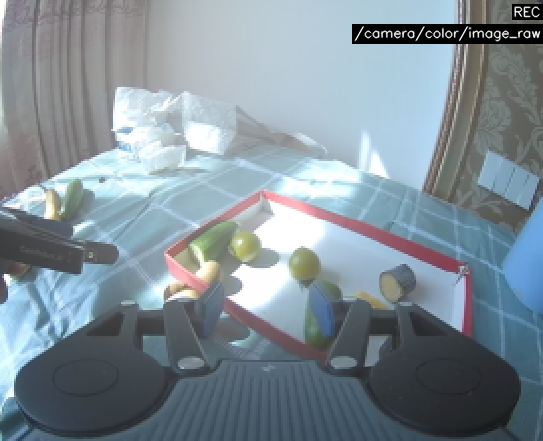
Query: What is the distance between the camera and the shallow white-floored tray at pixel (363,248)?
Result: 32.4 centimeters
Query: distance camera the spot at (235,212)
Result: 34.7 centimeters
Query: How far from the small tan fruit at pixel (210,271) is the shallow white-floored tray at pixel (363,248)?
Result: 19.6 centimeters
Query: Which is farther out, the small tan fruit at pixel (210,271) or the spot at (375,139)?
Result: the spot at (375,139)
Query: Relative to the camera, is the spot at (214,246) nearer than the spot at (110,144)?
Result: yes
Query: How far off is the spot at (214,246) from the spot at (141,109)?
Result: 47.7 centimeters
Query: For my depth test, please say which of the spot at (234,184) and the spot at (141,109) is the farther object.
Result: the spot at (141,109)
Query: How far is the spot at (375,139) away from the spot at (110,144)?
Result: 105.4 centimeters
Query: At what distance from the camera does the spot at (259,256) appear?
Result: 30.7 centimeters
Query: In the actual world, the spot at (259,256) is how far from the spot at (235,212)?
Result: 7.5 centimeters
